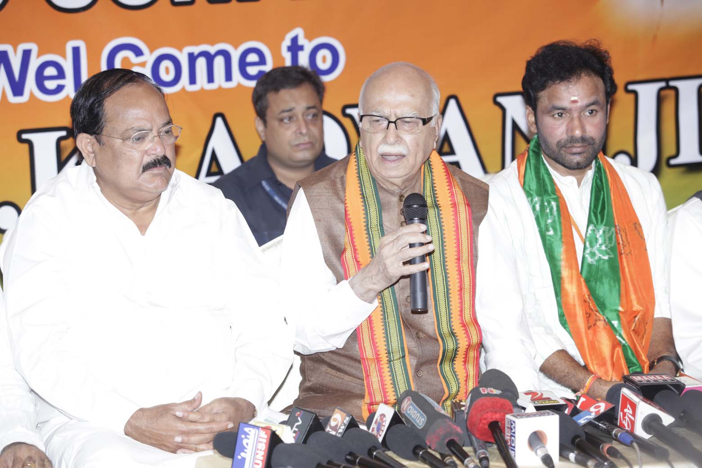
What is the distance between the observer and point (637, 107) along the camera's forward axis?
5.30 m

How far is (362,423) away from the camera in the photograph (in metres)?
3.23

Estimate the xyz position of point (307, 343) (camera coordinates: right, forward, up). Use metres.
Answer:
(-0.19, 3.27, -0.47)

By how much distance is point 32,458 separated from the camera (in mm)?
2770

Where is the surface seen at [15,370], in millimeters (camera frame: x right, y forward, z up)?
(-1338, 3045, -544)

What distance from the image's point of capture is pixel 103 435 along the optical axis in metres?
2.79

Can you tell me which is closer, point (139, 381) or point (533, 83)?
point (139, 381)

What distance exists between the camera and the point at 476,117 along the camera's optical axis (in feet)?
17.1

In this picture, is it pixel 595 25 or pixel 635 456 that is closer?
pixel 635 456

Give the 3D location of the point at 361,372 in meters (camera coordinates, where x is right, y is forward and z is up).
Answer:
(0.04, 3.34, -0.61)

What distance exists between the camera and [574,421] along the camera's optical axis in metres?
2.31

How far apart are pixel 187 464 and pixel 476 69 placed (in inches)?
137

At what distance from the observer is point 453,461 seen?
2.14 meters

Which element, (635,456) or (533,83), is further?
(533,83)

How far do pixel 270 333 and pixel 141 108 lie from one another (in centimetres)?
108

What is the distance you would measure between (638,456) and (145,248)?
207 cm

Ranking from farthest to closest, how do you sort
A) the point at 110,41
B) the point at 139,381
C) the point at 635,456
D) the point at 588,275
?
the point at 110,41
the point at 588,275
the point at 139,381
the point at 635,456

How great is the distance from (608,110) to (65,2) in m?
3.31

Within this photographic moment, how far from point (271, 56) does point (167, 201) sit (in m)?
2.00

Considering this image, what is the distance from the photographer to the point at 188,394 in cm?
312

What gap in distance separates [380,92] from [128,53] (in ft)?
7.39

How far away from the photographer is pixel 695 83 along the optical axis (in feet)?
17.5

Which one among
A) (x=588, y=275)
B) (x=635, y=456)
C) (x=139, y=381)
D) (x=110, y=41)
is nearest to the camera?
(x=635, y=456)
